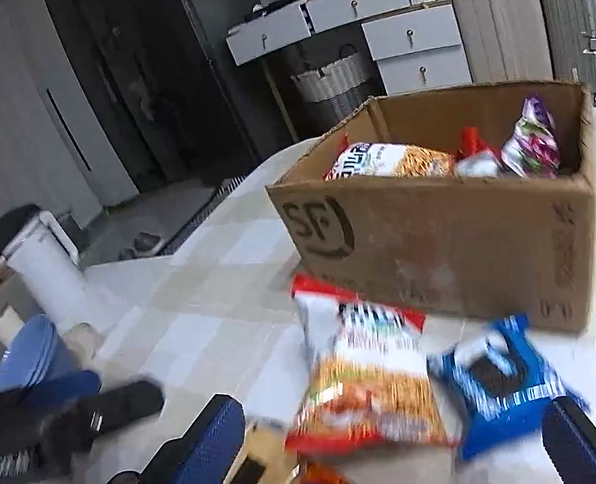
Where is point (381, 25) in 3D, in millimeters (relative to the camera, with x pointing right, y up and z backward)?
(279, 876, -1390)

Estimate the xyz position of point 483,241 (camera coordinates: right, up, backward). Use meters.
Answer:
(0.097, 0.002, -0.192)

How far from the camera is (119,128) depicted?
2645 mm

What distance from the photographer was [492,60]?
1.248 meters

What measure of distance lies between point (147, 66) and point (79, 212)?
5.504ft

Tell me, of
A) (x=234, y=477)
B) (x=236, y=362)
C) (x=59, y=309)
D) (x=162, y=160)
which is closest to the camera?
(x=234, y=477)

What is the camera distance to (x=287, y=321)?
1.104 ft

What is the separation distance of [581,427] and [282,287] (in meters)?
0.320

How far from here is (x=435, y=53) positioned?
1366mm

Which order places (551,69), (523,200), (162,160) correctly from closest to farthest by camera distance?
(523,200) → (551,69) → (162,160)

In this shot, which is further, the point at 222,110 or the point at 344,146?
the point at 222,110

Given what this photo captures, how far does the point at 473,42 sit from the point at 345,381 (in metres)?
1.478

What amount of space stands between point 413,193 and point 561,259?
3.35 inches

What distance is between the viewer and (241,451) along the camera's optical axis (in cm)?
22.1

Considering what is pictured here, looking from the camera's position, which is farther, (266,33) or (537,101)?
(266,33)

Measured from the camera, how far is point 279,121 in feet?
7.075

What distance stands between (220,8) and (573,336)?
7.086 feet

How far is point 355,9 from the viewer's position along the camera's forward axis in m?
1.389

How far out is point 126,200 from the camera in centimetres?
313.6

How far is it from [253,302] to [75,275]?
801 mm

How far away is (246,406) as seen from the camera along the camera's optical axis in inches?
11.06

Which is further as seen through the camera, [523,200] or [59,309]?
[59,309]

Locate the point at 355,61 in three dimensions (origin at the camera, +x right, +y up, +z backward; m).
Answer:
(0.217, 0.822, -1.648)
